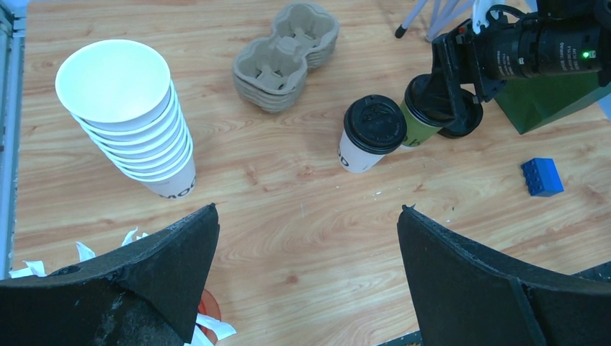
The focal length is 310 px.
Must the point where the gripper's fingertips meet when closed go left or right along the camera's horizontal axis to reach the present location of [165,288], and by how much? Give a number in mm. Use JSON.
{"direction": "left", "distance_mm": 42}

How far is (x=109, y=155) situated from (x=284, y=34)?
0.366 meters

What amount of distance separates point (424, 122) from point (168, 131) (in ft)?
1.123

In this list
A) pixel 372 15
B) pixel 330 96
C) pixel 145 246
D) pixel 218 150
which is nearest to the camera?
pixel 145 246

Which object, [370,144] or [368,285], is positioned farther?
[368,285]

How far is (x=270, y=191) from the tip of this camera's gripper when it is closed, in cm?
34.7

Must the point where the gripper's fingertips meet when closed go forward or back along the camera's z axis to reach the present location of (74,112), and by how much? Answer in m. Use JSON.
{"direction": "forward", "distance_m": 0.099}

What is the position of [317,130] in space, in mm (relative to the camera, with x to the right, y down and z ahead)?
(11, -81, 548)

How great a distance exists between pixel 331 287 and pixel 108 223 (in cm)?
32.8

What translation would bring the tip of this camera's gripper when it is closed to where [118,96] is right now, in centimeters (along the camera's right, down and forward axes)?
(-16.9, -8.8, 12.4)

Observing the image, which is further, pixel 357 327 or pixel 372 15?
pixel 372 15

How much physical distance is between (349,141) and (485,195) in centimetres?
28.9

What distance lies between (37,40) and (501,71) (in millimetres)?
719

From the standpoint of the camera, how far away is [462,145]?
1.917 ft

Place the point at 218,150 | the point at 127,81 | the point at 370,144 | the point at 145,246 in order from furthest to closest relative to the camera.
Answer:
the point at 218,150 > the point at 370,144 > the point at 127,81 > the point at 145,246

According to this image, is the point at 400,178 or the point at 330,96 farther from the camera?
the point at 330,96

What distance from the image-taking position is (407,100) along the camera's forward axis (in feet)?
1.539

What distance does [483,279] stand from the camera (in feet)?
0.254

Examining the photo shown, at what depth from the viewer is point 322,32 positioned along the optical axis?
557 mm

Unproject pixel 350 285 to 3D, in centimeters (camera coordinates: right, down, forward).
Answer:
(5.7, 15.9, 45.4)

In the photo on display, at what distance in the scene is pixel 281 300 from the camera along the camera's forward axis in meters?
0.431

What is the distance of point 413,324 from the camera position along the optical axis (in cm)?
44.5

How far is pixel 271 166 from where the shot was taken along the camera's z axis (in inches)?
19.98

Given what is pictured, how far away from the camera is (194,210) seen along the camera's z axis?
0.461m

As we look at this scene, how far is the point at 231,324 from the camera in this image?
0.410m

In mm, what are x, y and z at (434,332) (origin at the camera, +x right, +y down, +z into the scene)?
(42, 54, 107)
